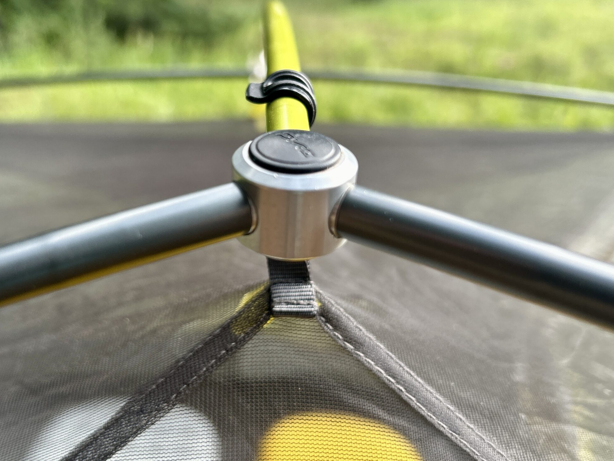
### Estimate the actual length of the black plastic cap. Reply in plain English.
It comes to about 0.017 m.

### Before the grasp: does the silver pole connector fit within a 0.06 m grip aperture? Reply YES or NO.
YES

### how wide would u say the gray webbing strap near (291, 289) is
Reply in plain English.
0.009 m, roughly.

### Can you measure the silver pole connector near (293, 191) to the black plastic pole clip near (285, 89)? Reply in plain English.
Estimated: 0.044 m.

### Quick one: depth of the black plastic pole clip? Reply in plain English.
I'd estimate 0.164 m.

